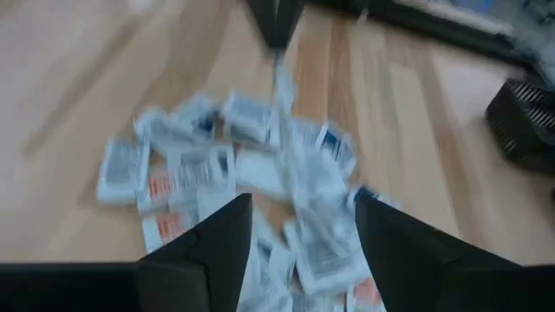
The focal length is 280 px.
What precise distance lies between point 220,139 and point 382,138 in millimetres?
172

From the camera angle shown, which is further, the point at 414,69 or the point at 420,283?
the point at 414,69

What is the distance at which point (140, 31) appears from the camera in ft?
0.993

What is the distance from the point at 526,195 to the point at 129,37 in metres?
0.458

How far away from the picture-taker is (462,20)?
51.2 cm

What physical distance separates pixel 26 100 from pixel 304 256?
248mm

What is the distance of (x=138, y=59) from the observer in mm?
278

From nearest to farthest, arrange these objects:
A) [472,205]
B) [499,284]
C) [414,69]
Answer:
1. [499,284]
2. [472,205]
3. [414,69]

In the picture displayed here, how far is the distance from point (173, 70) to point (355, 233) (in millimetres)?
229

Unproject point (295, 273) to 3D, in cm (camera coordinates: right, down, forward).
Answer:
(1.2, 8.0, 19.2)

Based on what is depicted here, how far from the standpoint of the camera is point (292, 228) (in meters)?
0.208

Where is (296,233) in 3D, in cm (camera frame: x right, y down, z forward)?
(1.3, 5.6, 20.5)

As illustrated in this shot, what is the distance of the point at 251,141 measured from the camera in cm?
24.8

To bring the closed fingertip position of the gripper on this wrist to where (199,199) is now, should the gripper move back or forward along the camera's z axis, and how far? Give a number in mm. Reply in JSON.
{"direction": "forward", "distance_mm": 95}

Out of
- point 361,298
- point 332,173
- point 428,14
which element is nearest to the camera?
point 361,298

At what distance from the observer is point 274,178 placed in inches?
9.17

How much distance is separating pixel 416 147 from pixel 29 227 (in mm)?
337

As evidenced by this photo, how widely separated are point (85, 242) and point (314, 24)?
1.238ft

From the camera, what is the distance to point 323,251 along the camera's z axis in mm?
199

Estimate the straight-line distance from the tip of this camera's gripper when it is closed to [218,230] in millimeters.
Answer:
44

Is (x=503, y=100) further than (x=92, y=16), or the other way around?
(x=503, y=100)

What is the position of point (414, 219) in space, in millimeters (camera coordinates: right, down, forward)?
(40, 18, 82)

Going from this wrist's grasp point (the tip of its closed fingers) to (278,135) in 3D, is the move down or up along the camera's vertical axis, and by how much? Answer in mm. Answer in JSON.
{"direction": "up", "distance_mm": 38}

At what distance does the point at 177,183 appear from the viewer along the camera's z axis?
20.9 centimetres

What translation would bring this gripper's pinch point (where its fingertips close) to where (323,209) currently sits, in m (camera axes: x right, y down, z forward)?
(0.025, 0.022, 0.110)

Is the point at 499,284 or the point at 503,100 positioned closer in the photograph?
the point at 499,284

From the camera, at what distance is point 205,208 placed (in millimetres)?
201
